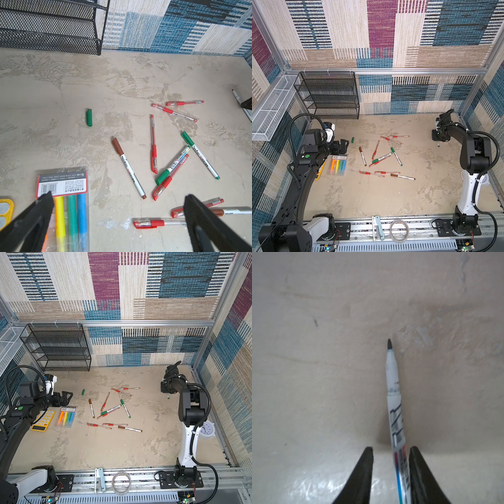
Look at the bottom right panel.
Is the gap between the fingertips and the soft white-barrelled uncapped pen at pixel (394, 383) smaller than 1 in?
No
